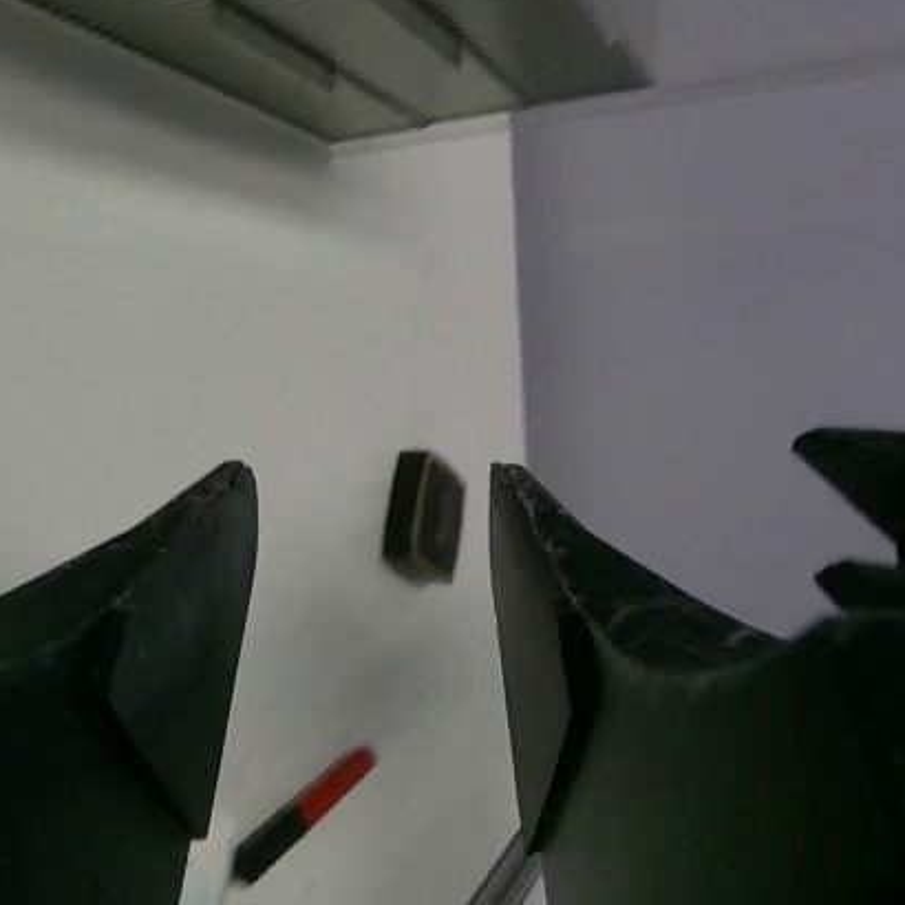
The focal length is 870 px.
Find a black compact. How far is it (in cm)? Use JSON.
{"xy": [422, 515], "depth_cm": 47.1}
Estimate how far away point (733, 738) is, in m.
0.046
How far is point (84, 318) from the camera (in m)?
0.284
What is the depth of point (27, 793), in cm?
6.2
